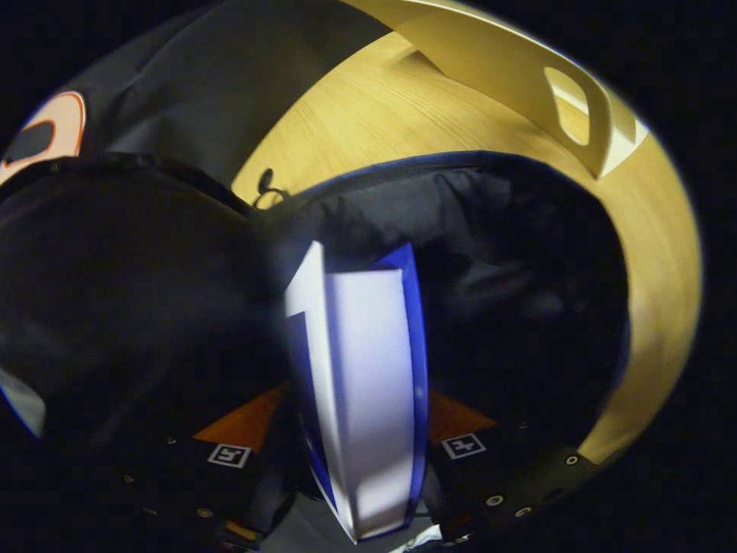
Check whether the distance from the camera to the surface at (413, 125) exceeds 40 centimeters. No
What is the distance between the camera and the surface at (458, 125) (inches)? 7.2 inches
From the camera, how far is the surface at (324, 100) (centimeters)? 30.2 centimeters
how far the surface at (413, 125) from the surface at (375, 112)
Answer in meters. 0.069 meters
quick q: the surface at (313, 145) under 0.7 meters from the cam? Yes
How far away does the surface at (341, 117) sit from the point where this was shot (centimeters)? 27.9 centimeters
